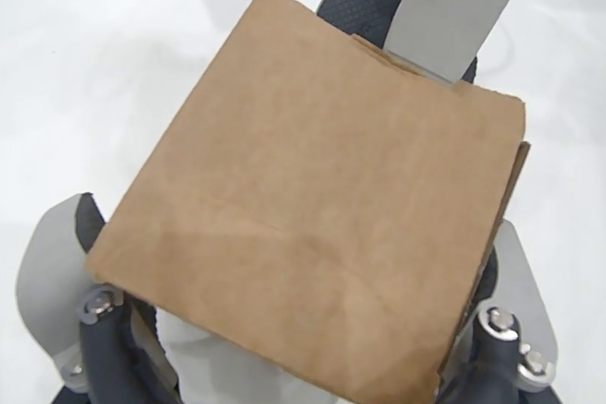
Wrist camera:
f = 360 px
For a two-finger grasp, how wide is the cardboard? (in cm) No need to be exact. Just the number. -> 9
